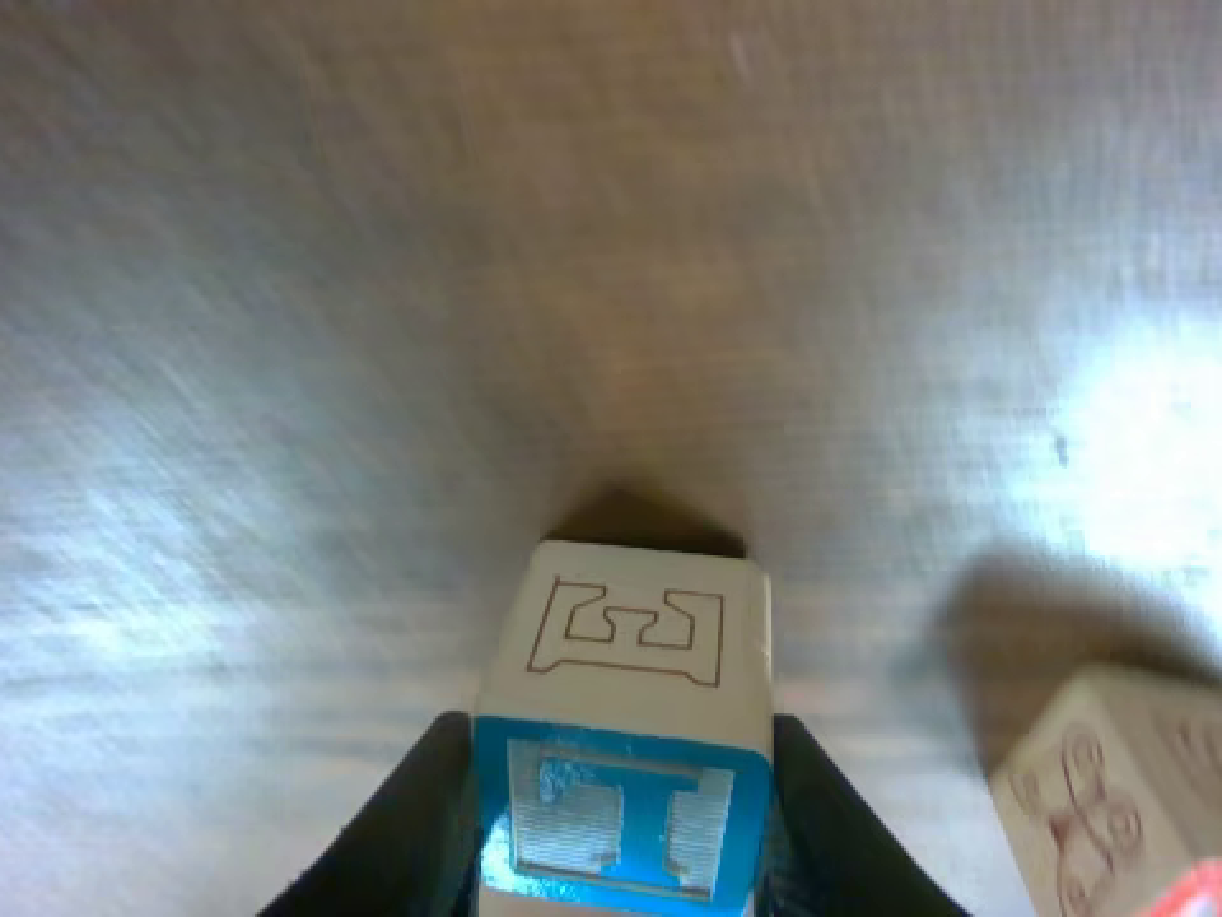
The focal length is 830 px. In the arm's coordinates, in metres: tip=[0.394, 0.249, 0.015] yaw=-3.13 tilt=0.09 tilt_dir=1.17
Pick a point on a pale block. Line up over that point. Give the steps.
Pale block: pixel (625, 714)
Going straight down, the gripper lands at: (612, 758)
Offset right in the picture ≈ 0.002 m
Offset up in the picture ≈ 0.016 m
Picture right, in the arm's axes = (cos(yaw), sin(yaw)) = (cos(-3.13), sin(-3.13)) = (-1.000, -0.012)
Picture up, in the arm's axes = (-sin(yaw), cos(yaw)) = (0.012, -1.000)
Move = offset right * picture right + offset up * picture up = 0.002 * (-1.000, -0.012) + 0.016 * (0.012, -1.000) = (-0.002, -0.016) m
Target = tip + move = (0.394, 0.249) + (-0.002, -0.016) = (0.392, 0.233) m
Distance to move = sqrt((-0.002)^2 + (-0.016)^2) = 0.016 m
Lined up before the move (within 0.02 m)? 0.016 < 0.02, so yes
